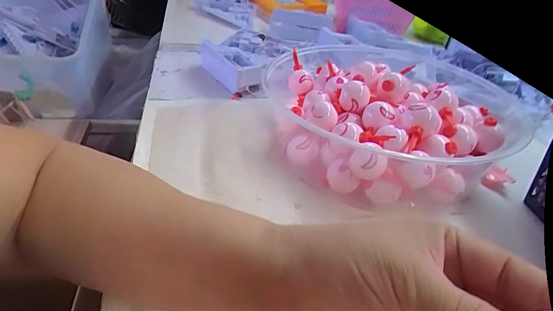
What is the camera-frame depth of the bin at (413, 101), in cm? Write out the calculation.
Edge pixels: (277, 128), (535, 128)
Real size across the line of sight ≈ 31.3 cm
Size in the image = 535 − 277 = 258 px
Focal length ≈ 350 px
Distance = focal length × real size / size in the image = 350 × 31.3 / 258 = 42.5 cm
